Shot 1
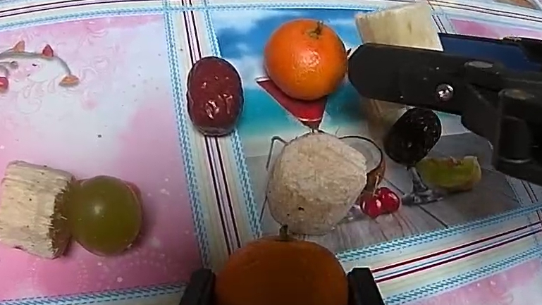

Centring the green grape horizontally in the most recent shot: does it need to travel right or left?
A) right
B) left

A

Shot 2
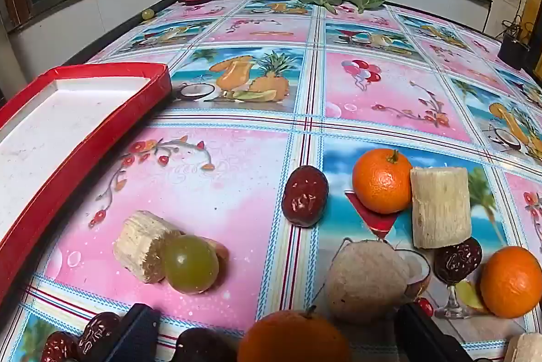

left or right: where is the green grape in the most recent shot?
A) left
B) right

A

